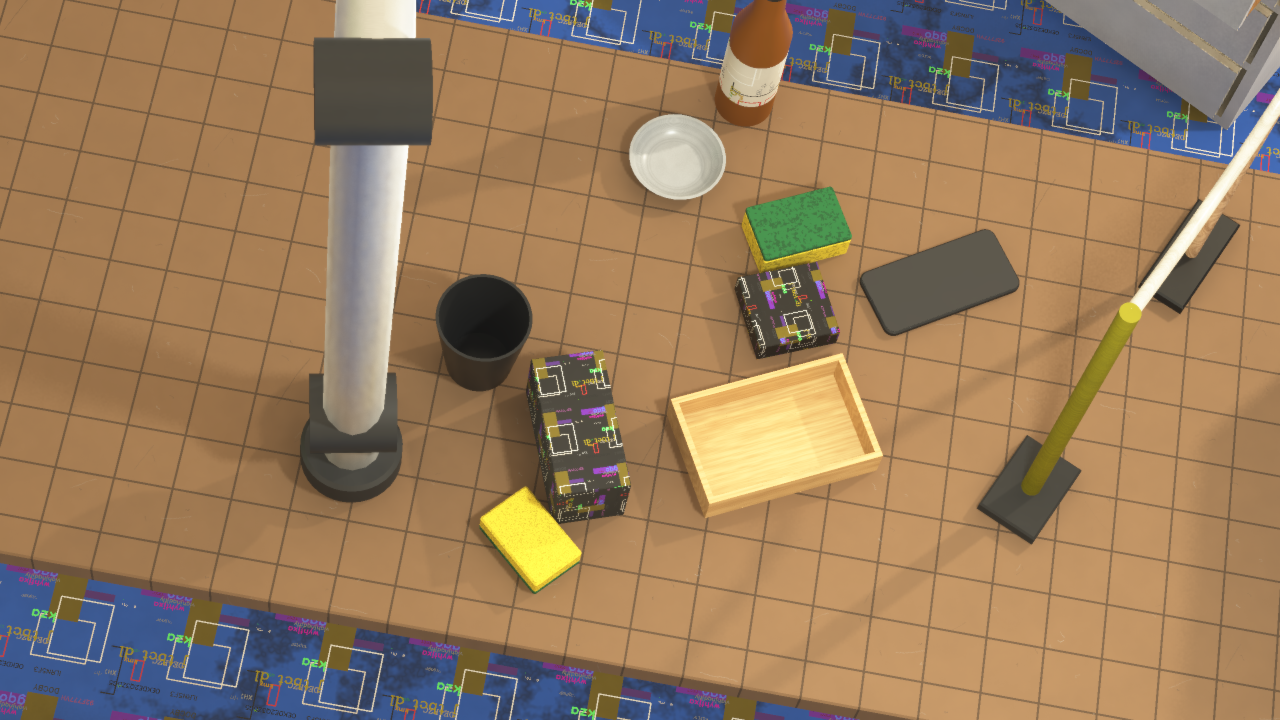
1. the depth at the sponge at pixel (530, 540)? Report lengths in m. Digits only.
2.79
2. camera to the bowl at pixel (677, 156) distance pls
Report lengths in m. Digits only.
3.01
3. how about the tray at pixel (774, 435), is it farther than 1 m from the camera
Yes
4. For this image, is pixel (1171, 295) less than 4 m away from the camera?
Yes
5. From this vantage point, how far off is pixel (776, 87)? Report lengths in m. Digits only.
2.99
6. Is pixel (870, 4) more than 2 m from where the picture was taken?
Yes
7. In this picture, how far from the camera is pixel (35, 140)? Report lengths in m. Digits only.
2.94
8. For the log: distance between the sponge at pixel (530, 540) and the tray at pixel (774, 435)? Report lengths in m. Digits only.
0.27
